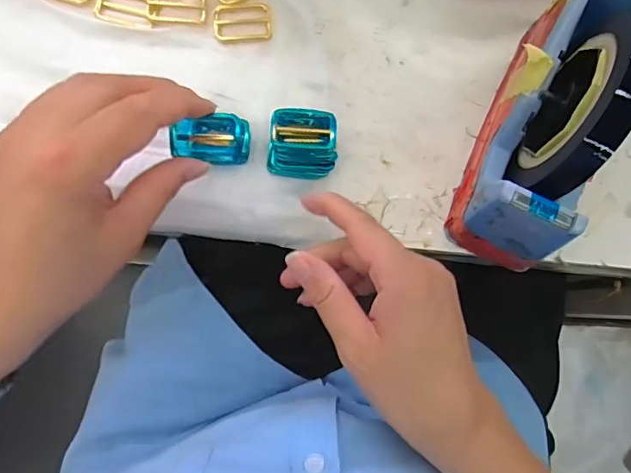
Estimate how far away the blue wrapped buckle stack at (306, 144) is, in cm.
35.4
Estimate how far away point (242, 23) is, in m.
0.382
